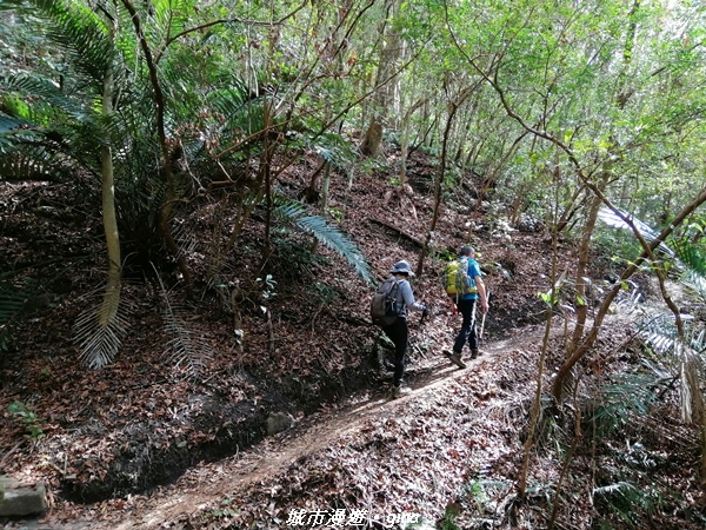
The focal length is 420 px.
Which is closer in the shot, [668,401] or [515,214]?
[668,401]

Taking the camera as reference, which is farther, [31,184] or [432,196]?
[432,196]

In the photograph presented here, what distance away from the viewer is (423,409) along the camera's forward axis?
553cm

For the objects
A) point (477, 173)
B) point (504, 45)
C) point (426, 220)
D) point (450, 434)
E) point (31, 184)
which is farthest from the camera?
point (477, 173)

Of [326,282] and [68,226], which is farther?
[326,282]

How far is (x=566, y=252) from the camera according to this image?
1476 centimetres

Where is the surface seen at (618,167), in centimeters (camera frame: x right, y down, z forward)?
(387, -142, 618)

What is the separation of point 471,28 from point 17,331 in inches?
330

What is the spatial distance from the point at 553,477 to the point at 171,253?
5.86 m

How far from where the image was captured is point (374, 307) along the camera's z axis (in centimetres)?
582

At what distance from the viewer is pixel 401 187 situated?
12.7 metres

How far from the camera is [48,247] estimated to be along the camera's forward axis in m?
5.53

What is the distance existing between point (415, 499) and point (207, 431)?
90.2 inches

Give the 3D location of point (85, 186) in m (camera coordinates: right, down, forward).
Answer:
(-3.55, -1.04, 5.62)

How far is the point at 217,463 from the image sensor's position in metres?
4.46

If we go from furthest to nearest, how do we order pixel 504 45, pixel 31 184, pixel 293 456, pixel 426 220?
pixel 426 220 > pixel 504 45 > pixel 31 184 > pixel 293 456

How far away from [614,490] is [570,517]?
895 millimetres

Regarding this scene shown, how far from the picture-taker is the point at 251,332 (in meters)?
5.86

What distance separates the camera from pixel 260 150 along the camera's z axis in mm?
5891

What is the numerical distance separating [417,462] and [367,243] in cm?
541

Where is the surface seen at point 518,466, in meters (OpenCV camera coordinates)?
(2.08, 2.54, 5.34)

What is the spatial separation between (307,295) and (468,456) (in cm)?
330

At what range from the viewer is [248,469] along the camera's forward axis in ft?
14.4
